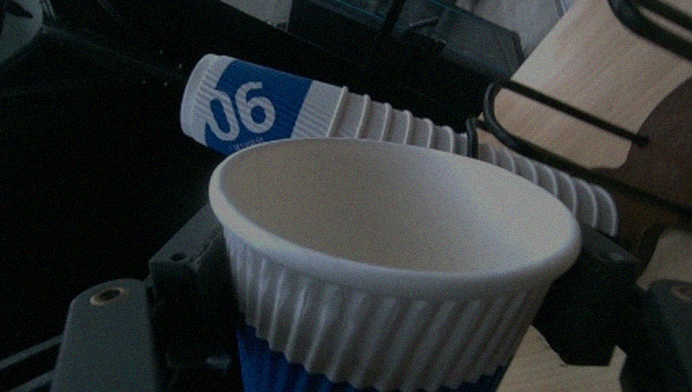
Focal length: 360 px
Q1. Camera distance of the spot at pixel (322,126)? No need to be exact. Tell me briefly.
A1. Somewhere near 8 inches.

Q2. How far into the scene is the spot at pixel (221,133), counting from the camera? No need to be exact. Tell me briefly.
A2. Maybe 9 inches.

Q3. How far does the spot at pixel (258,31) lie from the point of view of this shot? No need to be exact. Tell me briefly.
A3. The depth is 51 inches.

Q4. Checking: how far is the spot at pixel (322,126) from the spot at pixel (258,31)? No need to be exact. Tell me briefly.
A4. Estimated: 50 inches.

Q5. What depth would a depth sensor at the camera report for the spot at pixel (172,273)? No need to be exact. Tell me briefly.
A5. 3 inches, roughly.

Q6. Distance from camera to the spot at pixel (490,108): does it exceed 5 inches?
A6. yes

